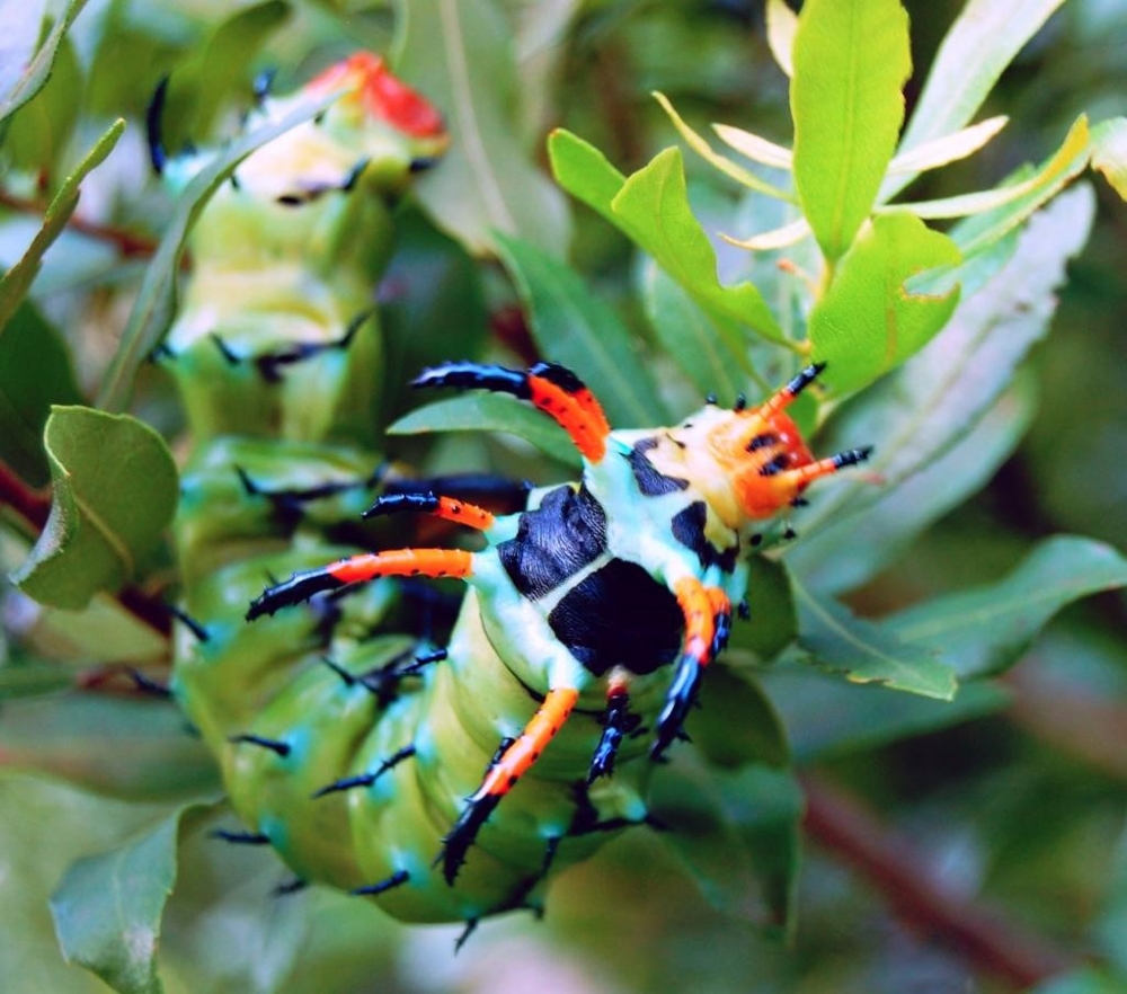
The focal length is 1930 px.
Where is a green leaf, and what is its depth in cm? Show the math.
Position in the image: (955, 365)
Edge pixels: (813, 531), (1093, 203)
Span in the image = sqrt((1093 - 813)**2 + (531 - 203)**2) = 431 px
Real span ~ 5.1 cm
Depth = focal length * real span / span in the image = 1930 * 5.1 / 431 = 22.8 cm
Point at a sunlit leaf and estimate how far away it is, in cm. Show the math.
Position in the image: (98, 506)
Edge pixels: (67, 605), (127, 416)
Span in the image = sqrt((127 - 67)**2 + (605 - 416)**2) = 198 px
Real span ~ 2.0 cm
Depth = focal length * real span / span in the image = 1930 * 2.0 / 198 = 19.5 cm
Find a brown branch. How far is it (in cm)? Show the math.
Position in the image: (926, 890)
Edge pixels: (802, 784), (1044, 978)
Span in the image = sqrt((1044 - 802)**2 + (978 - 784)**2) = 310 px
Real span ~ 4.9 cm
Depth = focal length * real span / span in the image = 1930 * 4.9 / 310 = 30.5 cm
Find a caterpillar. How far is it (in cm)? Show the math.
Position in the image: (547, 646)
Edge pixels: (353, 889), (813, 366)
Span in the image = sqrt((813 - 353)**2 + (889 - 366)**2) = 697 px
Real span ~ 6.3 cm
Depth = focal length * real span / span in the image = 1930 * 6.3 / 697 = 17.4 cm
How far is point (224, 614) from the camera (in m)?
0.225
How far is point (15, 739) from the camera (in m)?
0.255
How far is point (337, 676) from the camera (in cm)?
22.1
